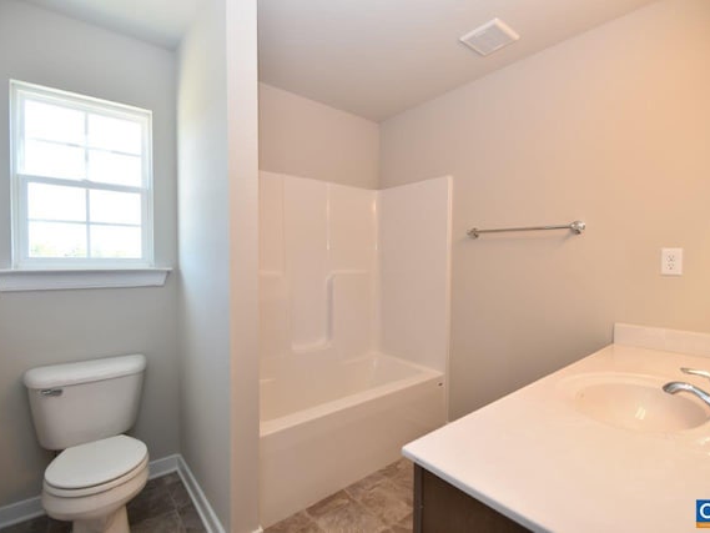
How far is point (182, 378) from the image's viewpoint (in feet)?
6.40

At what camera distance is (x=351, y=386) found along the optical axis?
2596 mm

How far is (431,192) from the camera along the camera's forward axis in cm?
241

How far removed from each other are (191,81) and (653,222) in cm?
228

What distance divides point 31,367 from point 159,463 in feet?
2.74

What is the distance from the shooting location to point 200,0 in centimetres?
154

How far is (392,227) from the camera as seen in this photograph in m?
2.70

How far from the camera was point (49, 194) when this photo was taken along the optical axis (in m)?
1.71

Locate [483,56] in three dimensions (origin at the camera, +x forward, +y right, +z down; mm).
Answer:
(1898, 736, -1197)

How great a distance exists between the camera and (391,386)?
80.9 inches

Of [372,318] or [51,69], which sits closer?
[51,69]

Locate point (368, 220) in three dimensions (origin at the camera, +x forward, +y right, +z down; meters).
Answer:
(2.77, 0.12, -0.38)

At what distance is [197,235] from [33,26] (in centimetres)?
122

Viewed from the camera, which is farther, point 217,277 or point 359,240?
point 359,240

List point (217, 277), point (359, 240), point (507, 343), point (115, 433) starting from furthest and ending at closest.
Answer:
point (359, 240) → point (507, 343) → point (115, 433) → point (217, 277)

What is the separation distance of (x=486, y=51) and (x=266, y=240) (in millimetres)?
1714

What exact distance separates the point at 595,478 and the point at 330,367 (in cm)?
206

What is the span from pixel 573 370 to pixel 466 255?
3.67 ft

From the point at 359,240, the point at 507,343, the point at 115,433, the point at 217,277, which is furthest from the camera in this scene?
the point at 359,240

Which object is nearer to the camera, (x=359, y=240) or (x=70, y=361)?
(x=70, y=361)

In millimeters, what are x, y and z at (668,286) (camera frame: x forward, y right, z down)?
(1433, 1377, 88)

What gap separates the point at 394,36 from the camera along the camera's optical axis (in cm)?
176

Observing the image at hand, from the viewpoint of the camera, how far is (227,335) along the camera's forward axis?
135 cm
